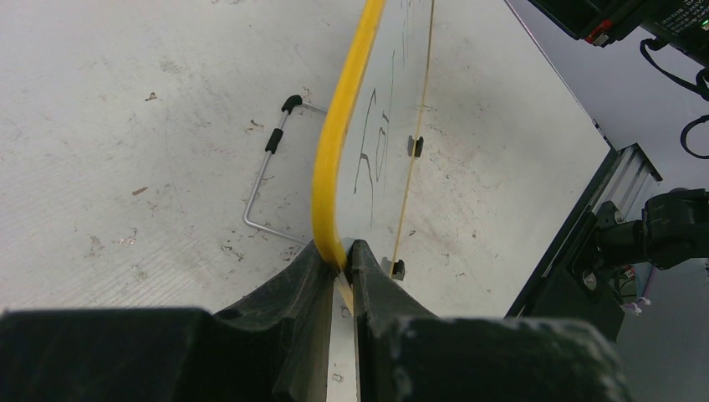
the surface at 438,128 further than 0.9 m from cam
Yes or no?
No
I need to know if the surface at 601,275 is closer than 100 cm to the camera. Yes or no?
Yes
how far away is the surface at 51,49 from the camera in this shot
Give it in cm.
About 30.5 cm.
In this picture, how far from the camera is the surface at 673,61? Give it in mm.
Its depth is about 622 mm.
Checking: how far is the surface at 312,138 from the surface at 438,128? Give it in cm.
Roughly 18.7 cm in a straight line.
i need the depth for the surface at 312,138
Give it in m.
Roughly 0.393 m from the viewpoint.
